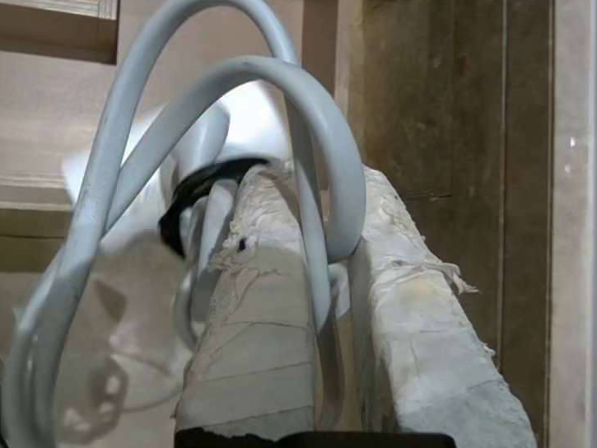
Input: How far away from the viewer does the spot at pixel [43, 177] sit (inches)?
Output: 23.5in
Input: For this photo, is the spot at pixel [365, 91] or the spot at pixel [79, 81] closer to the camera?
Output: The spot at pixel [79, 81]
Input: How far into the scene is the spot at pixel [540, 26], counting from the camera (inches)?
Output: 18.7in
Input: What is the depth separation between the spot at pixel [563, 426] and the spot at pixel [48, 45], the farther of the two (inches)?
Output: 5.2in
